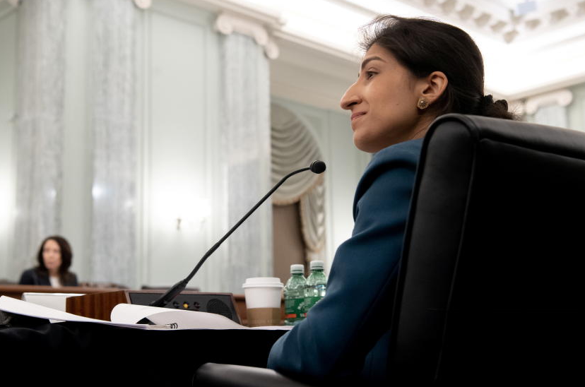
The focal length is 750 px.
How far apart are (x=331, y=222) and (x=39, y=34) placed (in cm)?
563

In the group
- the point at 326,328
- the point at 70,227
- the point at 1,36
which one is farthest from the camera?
the point at 1,36

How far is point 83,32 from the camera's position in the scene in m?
7.23

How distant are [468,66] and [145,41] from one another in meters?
6.61

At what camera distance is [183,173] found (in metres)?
7.75

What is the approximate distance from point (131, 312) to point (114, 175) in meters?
5.60

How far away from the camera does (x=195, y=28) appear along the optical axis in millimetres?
8141

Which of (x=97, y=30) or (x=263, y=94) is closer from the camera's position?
(x=97, y=30)

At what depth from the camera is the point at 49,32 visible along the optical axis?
702cm

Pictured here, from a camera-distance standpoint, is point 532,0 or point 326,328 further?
point 532,0

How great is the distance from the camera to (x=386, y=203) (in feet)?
3.68

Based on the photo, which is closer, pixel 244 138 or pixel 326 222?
pixel 244 138

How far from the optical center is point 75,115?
7060 mm

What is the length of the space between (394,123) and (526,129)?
0.58 metres

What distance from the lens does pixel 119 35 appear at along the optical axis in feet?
23.6

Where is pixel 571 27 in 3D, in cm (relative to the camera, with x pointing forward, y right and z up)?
(1022, 384, 228)

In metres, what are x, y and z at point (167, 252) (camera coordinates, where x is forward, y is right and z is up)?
(7.55, -1.26, -0.59)

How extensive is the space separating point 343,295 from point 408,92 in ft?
1.80

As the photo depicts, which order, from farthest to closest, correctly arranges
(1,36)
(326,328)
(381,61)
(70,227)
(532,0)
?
1. (532,0)
2. (1,36)
3. (70,227)
4. (381,61)
5. (326,328)

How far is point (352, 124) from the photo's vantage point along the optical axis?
1.64 m

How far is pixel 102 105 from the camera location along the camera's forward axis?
7.02 metres

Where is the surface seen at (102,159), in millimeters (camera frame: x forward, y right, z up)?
(6950, -1760, 318)

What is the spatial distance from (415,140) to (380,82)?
1.17 ft
